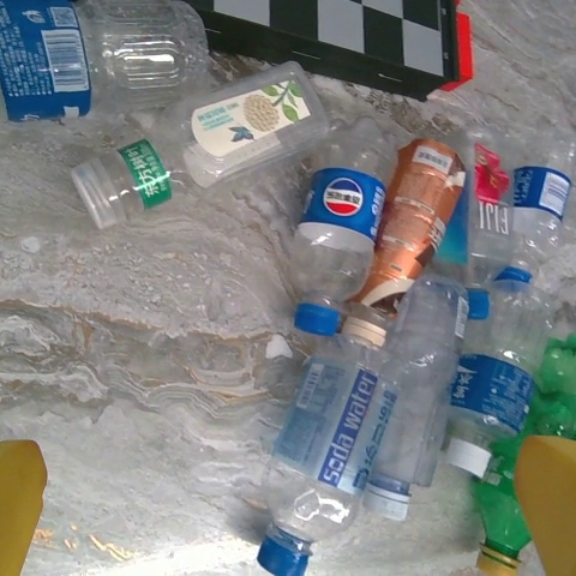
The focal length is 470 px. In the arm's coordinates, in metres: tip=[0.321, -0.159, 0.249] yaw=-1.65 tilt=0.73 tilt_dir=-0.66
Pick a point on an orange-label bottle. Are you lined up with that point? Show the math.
Orange-label bottle: at (409, 228)
Spot straight below the gripper: (119, 391)
Gap right in the image ≈ 0.193 m
Gap up in the image ≈ 0.115 m
Image right, in the arm's axes = (cos(yaw), sin(yaw)) = (cos(-1.65), sin(-1.65)) = (-0.079, -0.997)
Image up, in the arm's axes = (-sin(yaw), cos(yaw)) = (0.997, -0.079)
Move = gap right × image right + gap up × image up = 0.193 × (-0.079, -0.997) + 0.115 × (0.997, -0.079) = (0.099, -0.202) m
New position = tip + move = (0.321, -0.159) + (0.099, -0.202) = (0.420, -0.361) m
Distance to move = √(0.099² + (-0.202)²) = 0.225 m
Lined up (within 0.02 m)? 0.225 ≥ 0.02, so no
